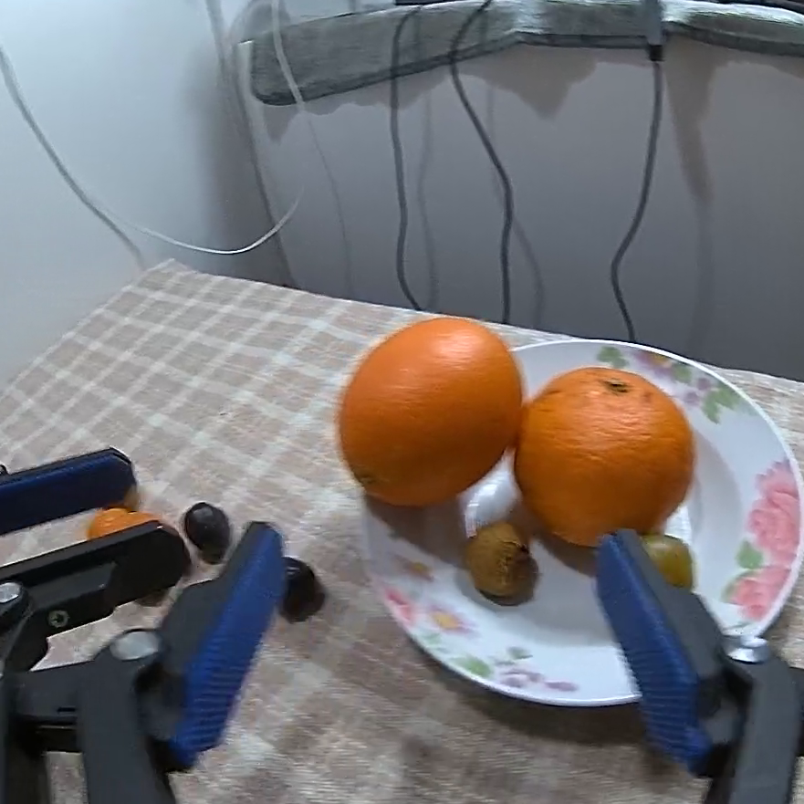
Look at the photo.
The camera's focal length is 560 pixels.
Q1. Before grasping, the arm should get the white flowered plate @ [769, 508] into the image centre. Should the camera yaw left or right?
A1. right

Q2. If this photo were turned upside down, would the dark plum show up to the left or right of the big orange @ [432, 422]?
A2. right

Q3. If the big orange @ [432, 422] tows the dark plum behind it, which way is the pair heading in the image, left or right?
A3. right

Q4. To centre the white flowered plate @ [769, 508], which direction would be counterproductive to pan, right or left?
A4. left

